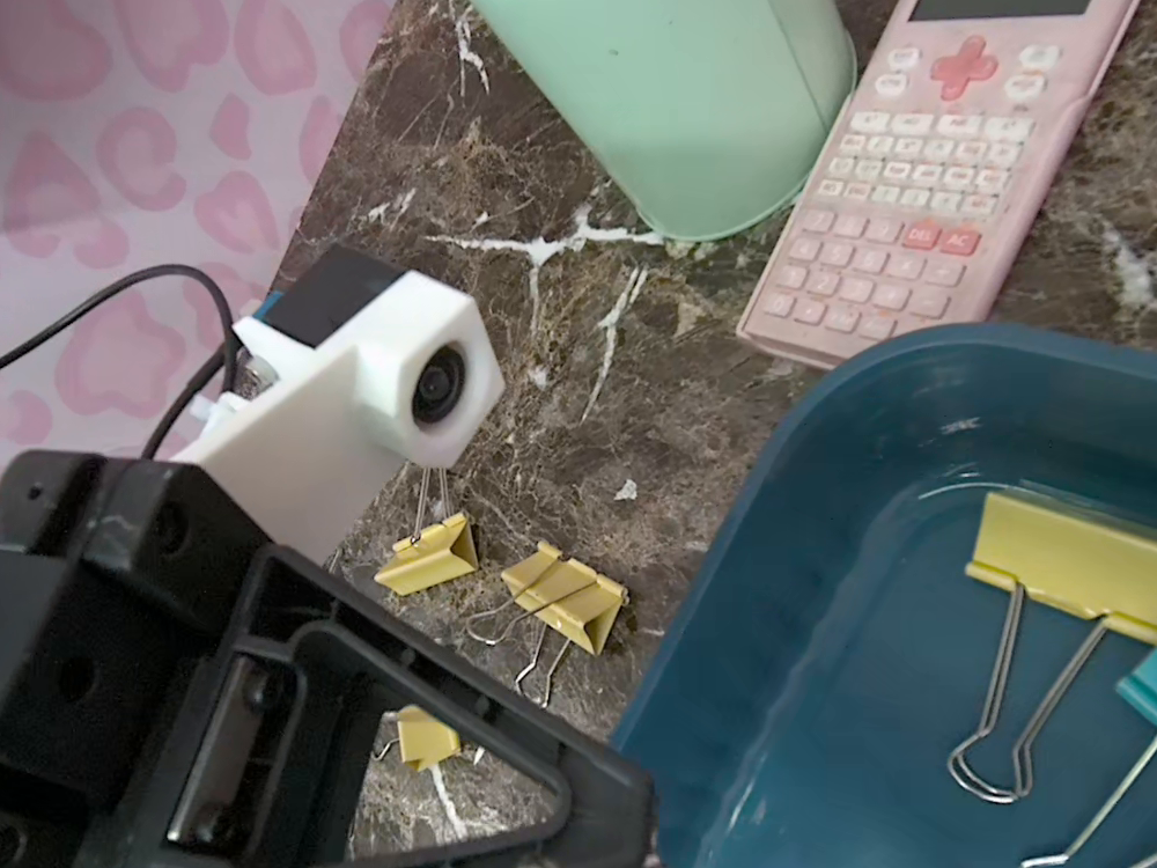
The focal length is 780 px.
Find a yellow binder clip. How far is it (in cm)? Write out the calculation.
Position in the image: (1103, 568)
Opposite edges: (1015, 801), (1099, 515)
Size in the image = √((1099 - 1015)² + (801 - 515)²) = 298 px
Real size ≈ 7.7 cm
Depth = focal length × real size / size in the image = 780 × 7.7 / 298 = 20.2 cm
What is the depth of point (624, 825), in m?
0.12
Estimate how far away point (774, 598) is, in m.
0.24
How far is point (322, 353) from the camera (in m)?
0.16
